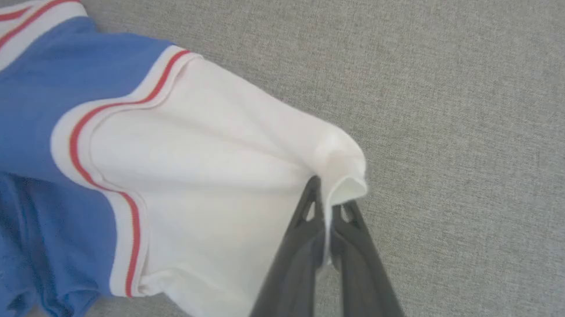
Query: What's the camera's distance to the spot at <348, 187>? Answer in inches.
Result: 3.6 inches.
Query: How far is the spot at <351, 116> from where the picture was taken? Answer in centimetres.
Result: 16.0 centimetres.
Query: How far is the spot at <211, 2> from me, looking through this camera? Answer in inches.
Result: 7.0 inches.
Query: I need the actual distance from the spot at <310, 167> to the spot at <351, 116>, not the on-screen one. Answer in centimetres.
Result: 5.8 centimetres.
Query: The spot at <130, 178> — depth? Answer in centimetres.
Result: 13.4 centimetres.
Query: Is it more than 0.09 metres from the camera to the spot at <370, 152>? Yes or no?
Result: Yes.
